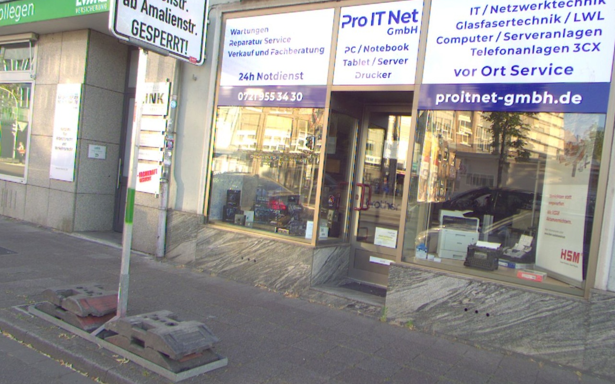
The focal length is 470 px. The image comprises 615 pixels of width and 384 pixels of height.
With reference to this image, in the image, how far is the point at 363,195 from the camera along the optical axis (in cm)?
593

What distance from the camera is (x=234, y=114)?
6.73 m

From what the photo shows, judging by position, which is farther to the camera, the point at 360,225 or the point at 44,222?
the point at 44,222

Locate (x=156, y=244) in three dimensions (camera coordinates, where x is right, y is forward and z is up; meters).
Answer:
(-2.12, 6.86, -0.72)

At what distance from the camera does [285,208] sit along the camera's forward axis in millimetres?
7588

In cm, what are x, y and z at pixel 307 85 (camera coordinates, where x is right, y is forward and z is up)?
(1, 560, 120)

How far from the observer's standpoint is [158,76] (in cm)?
695

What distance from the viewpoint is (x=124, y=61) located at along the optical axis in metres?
8.54

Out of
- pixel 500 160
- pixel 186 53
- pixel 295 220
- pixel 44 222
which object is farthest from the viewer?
pixel 500 160

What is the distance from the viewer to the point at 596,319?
3753 mm

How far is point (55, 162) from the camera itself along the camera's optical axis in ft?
27.4

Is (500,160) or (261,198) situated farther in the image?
(500,160)

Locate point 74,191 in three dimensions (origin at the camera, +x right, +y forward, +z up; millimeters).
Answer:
(-3814, 8070, 5)

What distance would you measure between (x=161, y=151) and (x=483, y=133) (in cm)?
847

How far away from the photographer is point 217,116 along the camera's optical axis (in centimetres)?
636

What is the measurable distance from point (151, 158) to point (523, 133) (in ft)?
28.8

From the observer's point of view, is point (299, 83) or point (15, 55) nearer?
point (299, 83)

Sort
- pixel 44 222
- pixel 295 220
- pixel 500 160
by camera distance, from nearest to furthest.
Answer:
pixel 295 220
pixel 44 222
pixel 500 160

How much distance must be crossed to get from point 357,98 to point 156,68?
3.09 meters

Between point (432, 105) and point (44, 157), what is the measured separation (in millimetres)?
7001

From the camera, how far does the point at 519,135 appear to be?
11.7 metres

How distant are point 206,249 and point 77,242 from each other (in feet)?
8.45

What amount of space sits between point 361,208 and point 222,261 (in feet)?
6.17
